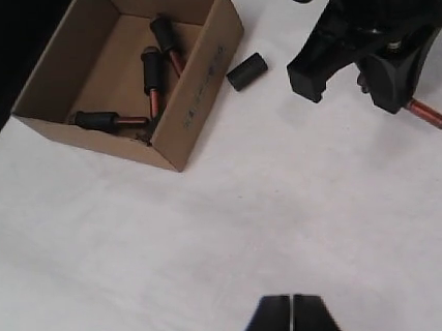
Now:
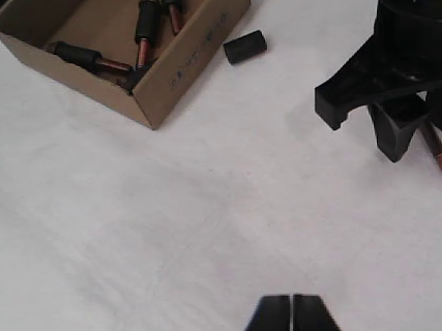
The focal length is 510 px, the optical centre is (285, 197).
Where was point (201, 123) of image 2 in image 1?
[222, 155]
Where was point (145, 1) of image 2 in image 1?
[146, 53]
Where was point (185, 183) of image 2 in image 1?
[220, 215]
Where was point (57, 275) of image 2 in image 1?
[121, 329]
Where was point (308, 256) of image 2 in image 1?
[353, 258]
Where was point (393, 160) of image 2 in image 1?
moved
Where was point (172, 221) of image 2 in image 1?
[215, 255]
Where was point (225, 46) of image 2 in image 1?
[228, 76]
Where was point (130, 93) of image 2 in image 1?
[149, 144]
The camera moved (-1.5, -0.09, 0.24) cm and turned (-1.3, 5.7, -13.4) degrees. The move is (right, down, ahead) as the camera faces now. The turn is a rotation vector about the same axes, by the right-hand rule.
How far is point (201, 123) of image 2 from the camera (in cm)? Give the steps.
In image 1: (222, 155)
Lens distortion: small
Without the rotation = (222, 155) rotated by (1.3, -5.7, 13.4) degrees = (183, 123)
Parallax in x = 183 − 201 = -18 px
Pixels from centre = 183 − 285 = -102 px
Depth = (focal length × move right − pixels from centre × move ahead) ÷ parallax = (510 × (-1.5) − (-102) × 0.24) ÷ (-18) = (-765 − (-24.48)) ÷ (-18) = -740.52 ÷ (-18) = 41.1 cm
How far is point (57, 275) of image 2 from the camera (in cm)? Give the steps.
In image 1: (121, 329)
Lens distortion: small
Without the rotation = (121, 329) rotated by (1.3, -5.7, 13.4) degrees = (38, 273)
Parallax in x = 38 − 57 = -19 px
Pixels from centre = 38 − 285 = -247 px
Depth = (focal length × move right − pixels from centre × move ahead) ÷ parallax = (510 × (-1.5) − (-247) × 0.24) ÷ (-19) = (-765 − (-59.28)) ÷ (-19) = -705.72 ÷ (-19) = 37.1 cm
